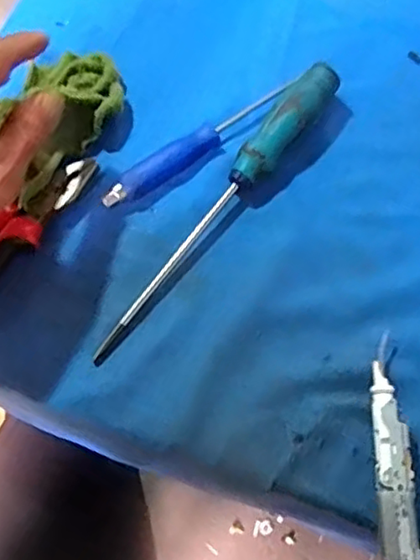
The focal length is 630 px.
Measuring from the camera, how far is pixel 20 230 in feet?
1.347

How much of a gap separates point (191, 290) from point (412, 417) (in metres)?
0.154

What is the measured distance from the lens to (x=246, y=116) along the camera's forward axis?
1.464ft

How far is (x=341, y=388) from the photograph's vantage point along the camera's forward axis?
0.379 metres

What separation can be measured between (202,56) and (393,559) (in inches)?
14.30

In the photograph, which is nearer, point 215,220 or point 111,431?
point 111,431

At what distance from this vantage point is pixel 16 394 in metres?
0.394

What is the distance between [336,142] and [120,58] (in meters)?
0.178

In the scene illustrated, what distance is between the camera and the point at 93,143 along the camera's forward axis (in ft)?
1.471

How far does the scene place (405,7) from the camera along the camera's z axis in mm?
485

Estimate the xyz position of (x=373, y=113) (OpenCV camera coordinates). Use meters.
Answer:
(0.119, -0.121, 0.448)

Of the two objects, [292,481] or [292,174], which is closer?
[292,481]

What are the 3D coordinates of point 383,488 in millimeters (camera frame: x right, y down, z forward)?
(93, 111, 345)

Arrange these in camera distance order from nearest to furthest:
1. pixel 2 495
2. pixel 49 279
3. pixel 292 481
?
pixel 292 481 → pixel 49 279 → pixel 2 495

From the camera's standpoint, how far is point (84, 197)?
43.0cm

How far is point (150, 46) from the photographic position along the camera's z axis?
1.595 feet

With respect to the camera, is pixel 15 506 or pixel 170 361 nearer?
pixel 170 361

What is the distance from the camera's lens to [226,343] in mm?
395

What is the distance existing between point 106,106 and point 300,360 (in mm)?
216

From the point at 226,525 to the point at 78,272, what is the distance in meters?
0.648

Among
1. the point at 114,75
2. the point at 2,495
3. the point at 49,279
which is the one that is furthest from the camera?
the point at 2,495

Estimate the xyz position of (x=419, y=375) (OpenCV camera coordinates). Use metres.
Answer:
(0.125, 0.057, 0.379)

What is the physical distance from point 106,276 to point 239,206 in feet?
0.327
